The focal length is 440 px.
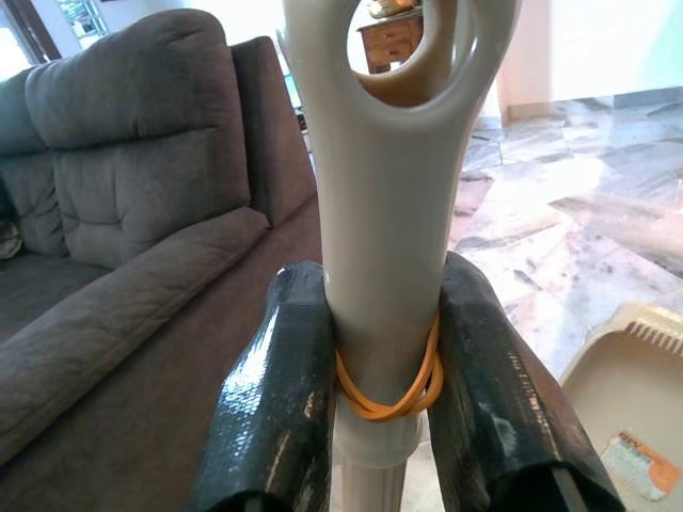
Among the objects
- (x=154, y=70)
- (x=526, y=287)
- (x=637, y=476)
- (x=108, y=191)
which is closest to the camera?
(x=637, y=476)

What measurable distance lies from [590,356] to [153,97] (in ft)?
2.744

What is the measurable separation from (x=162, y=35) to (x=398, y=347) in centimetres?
91.5

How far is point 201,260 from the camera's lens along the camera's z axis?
0.809m

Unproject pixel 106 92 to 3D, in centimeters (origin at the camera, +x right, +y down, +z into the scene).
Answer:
(-48.8, -33.3, 88.3)

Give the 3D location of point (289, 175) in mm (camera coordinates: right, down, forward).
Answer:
(-123, -177, 963)

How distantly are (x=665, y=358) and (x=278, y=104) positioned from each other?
2.628 feet

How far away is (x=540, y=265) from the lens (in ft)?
4.283

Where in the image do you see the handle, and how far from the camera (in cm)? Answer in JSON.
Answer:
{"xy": [384, 267], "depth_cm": 6.5}

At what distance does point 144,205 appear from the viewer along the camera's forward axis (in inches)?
35.66

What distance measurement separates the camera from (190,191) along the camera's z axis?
0.857 m

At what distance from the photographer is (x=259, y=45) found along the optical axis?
90.3 centimetres

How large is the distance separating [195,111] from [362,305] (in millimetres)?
855

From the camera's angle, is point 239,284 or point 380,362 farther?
point 239,284

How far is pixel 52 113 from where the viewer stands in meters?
1.050

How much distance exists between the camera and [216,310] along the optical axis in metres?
0.828

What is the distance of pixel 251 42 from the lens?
0.904 m

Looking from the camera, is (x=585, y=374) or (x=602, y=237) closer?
(x=585, y=374)
